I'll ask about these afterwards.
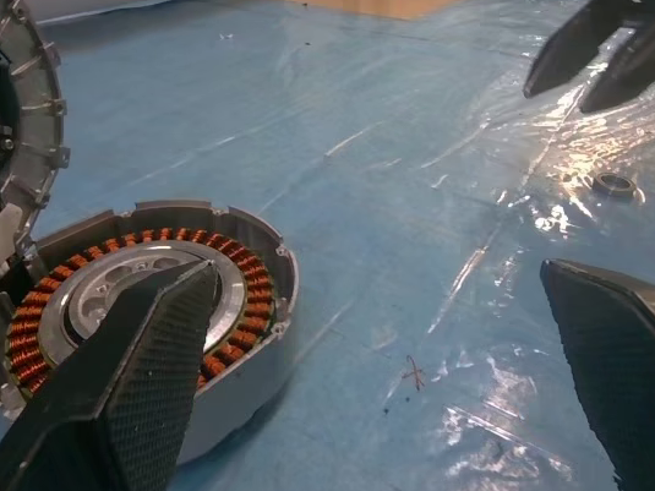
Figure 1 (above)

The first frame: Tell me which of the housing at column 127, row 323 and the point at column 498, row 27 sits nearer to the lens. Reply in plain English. Should be the housing at column 127, row 323.
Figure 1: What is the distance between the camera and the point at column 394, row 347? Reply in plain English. Estimated at 17.1 cm.
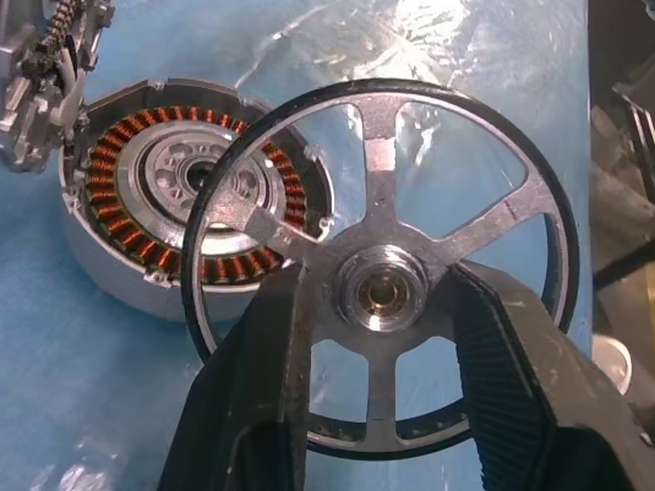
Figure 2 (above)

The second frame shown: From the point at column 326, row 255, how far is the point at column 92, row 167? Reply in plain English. They're about 9.8 cm apart.
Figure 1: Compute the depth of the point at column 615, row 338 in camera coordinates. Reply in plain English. Roughly 7.8 cm.
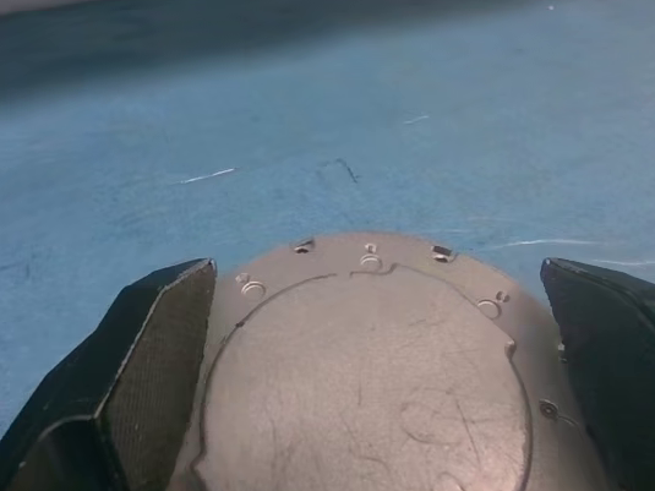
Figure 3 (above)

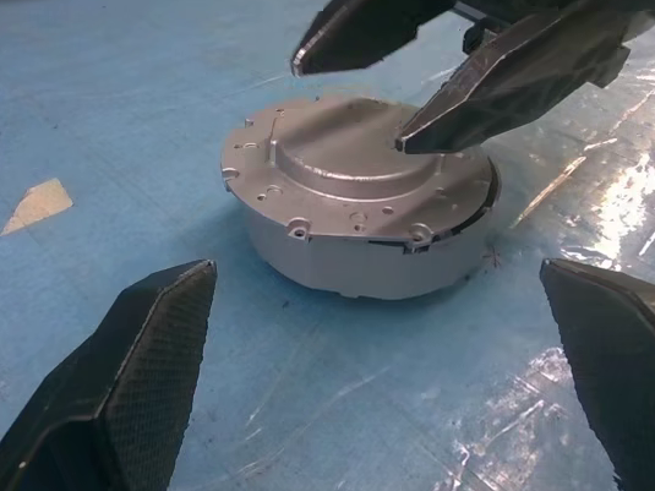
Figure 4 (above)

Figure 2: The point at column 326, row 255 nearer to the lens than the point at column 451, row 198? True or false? true
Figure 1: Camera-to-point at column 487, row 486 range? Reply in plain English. The point at column 487, row 486 sits about 13.1 cm away.
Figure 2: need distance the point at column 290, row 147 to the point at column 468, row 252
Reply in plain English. Roughly 10.7 cm in a straight line.
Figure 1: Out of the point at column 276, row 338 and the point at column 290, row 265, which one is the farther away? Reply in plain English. The point at column 290, row 265 is further away.
